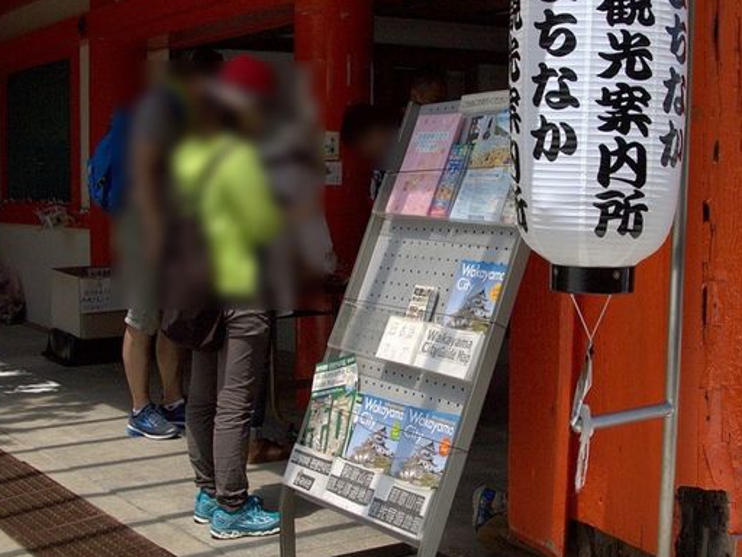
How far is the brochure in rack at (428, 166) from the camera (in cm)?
418.8
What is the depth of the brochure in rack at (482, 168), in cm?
387.3
